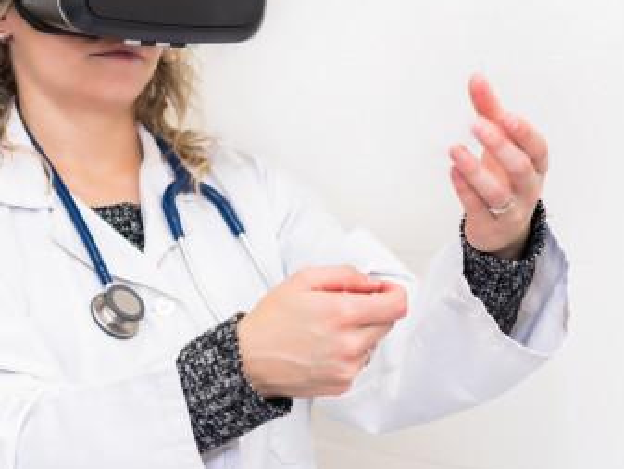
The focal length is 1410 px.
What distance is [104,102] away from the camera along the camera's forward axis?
1508 mm

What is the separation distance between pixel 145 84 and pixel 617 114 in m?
0.53

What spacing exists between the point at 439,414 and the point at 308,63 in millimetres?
688

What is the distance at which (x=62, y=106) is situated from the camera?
1523 mm

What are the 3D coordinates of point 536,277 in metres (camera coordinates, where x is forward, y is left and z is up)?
(1.39, -0.22, -0.04)

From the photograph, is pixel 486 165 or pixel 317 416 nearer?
pixel 486 165

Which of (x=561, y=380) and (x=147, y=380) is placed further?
(x=561, y=380)

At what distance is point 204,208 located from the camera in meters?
1.59

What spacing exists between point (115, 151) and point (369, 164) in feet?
1.53

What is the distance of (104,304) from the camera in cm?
140

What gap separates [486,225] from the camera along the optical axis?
1.32 metres

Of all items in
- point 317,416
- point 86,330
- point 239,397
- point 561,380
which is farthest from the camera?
point 317,416

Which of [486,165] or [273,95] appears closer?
[486,165]

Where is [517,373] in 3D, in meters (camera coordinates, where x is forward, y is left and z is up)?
(1.43, -0.20, -0.14)

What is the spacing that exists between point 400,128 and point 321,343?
2.61 feet

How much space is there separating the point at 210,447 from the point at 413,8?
2.76 feet

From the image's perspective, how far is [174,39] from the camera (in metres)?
1.37

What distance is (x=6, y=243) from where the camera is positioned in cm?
142

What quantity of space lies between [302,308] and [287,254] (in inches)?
20.2

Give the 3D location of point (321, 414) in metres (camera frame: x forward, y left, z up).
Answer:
(2.01, -0.01, -0.25)

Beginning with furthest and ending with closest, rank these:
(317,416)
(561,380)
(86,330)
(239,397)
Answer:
(317,416) → (561,380) → (86,330) → (239,397)

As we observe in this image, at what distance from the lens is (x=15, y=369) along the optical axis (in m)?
1.26

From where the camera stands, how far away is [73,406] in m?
1.19
